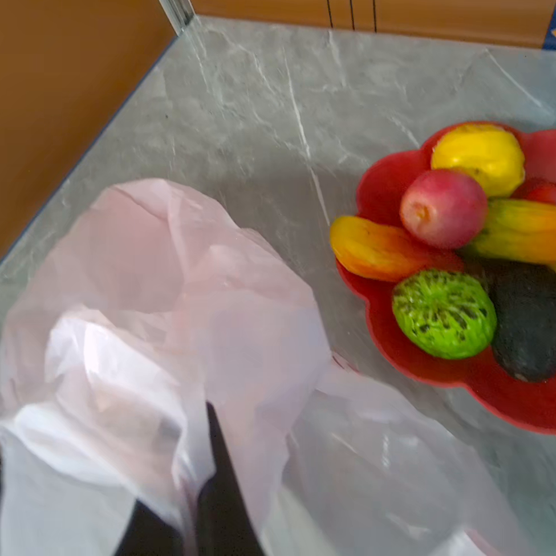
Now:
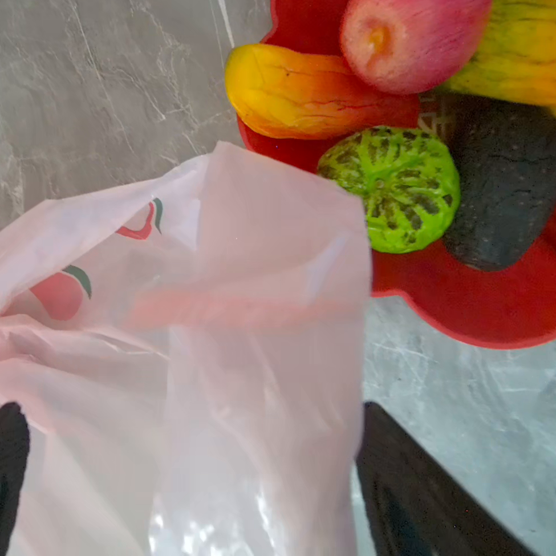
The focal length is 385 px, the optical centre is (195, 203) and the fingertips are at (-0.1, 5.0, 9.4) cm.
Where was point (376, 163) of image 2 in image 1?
[431, 287]
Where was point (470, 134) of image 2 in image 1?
[499, 282]
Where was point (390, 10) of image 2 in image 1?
[426, 199]
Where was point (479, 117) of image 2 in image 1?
[502, 271]
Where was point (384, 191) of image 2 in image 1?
[438, 305]
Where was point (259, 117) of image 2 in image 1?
[351, 256]
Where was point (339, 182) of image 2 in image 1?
[407, 298]
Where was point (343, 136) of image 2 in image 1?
[409, 275]
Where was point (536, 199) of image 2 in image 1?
[551, 322]
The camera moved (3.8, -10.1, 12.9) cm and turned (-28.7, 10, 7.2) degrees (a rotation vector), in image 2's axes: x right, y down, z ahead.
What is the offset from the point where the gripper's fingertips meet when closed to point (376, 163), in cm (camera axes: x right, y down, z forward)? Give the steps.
In image 1: (431, 287)
Lens distortion: small, but non-square pixels can throw off triangulation
Estimated depth ≈ 19.6 cm
Right of the camera = (x - centre x) × depth / focal length = (376 - 195) × 19.6 / 385 = 9.2 cm
Down from the camera = (y - centre y) × depth / focal length = (163 - 203) × 19.6 / 385 = -2.0 cm
From the fingertips = (right, down, depth) - fingertips = (9.2, -2.0, 19.6) - (-0.1, 5.0, 9.4) = (9.3, -7.0, 10.2) cm
Is that point where the fingertips would close? no
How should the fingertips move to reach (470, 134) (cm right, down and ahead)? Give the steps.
In image 1: (499, 282)
Lens distortion: small, but non-square pixels can throw off triangulation
Estimated depth ≈ 20.8 cm
Right of the camera ≈ 14.9 cm
Down from the camera ≈ -3.5 cm
From the fingertips = (right, down, depth) - fingertips = (14.9, -3.5, 20.8) - (-0.1, 5.0, 9.4) = (15.0, -8.5, 11.4) cm
Is that point where the fingertips would close? no
